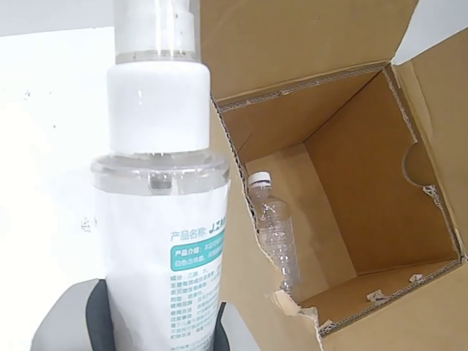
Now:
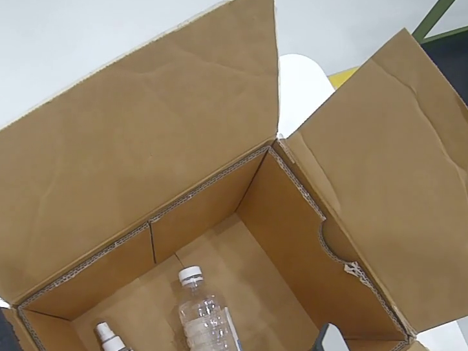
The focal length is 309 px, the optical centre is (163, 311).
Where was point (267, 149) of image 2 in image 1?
[381, 69]
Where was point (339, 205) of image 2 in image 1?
[431, 132]
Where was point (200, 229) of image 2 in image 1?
[277, 144]
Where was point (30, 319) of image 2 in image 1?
hidden
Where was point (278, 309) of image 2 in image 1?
[325, 241]
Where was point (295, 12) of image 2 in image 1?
hidden
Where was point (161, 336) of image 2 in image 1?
hidden
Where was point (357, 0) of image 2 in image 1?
hidden
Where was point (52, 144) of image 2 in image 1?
out of view
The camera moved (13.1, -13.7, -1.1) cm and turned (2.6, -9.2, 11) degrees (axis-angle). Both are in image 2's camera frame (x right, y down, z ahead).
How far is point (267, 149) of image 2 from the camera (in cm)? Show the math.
Match in image 1: (381, 69)
Lens distortion: too large to triangulate
Depth by eye: about 30.0 cm
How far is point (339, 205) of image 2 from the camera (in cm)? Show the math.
Match in image 1: (431, 132)
Lens distortion: too large to triangulate
Depth by eye: about 28.4 cm
